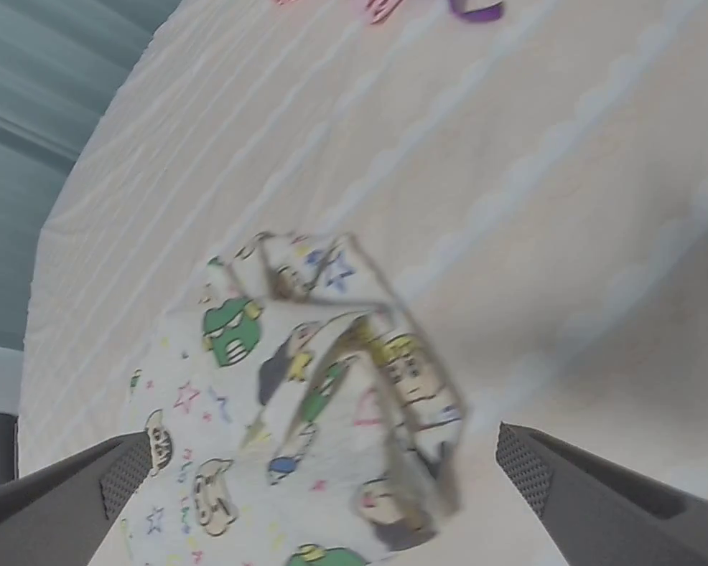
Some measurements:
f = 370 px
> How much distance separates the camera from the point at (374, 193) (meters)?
Roughly 0.239 meters.
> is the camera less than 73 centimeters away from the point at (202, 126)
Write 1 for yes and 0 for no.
1
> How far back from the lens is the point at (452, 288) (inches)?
7.6 inches.
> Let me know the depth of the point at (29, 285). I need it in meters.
It's 1.566 meters away.
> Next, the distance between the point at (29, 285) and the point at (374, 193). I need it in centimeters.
roughly 219.6 centimeters
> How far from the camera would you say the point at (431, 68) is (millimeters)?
Somewhere near 235 millimeters.
